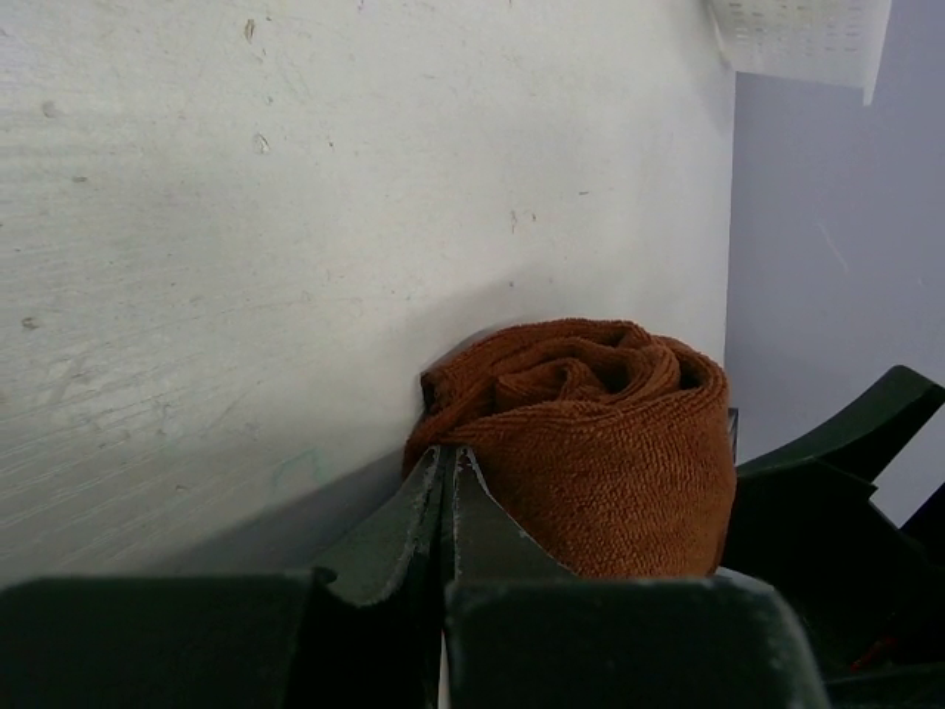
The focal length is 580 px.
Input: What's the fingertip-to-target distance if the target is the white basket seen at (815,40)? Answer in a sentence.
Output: It's 40.2cm.
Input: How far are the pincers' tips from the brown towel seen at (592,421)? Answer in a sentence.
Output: I'd put it at 3.9cm.
